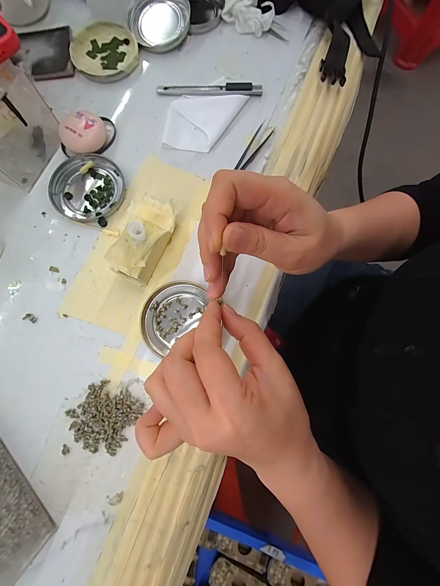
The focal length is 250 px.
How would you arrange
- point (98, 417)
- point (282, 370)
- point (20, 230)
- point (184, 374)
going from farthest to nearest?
point (20, 230) > point (98, 417) > point (282, 370) > point (184, 374)

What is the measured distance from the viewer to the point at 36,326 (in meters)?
0.255

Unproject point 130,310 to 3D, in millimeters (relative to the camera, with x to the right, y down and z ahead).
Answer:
(-93, 18, 260)

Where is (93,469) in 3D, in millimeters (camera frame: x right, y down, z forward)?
(-117, 164, 234)

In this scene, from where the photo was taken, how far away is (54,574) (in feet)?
0.716

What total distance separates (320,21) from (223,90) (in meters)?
0.165

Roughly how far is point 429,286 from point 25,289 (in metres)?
0.379

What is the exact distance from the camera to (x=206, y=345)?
14.7cm

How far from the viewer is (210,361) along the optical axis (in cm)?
14.2

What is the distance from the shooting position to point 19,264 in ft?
0.878

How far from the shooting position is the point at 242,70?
31.6 centimetres

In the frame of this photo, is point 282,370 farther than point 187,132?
No

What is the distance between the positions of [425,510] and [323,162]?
31.6 centimetres

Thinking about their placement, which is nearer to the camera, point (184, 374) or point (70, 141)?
point (184, 374)

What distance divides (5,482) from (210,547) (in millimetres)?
414

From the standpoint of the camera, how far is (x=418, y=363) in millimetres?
185

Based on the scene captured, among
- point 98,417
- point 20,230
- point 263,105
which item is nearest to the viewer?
point 98,417

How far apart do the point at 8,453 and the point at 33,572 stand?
101 mm

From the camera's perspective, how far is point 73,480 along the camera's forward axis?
0.231 metres

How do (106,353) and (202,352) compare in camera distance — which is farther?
(106,353)

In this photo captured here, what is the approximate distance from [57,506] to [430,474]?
297 mm

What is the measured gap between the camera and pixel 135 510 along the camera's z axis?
0.225 metres

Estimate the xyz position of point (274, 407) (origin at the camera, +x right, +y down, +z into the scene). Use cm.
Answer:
(3.2, 6.8, 14.9)
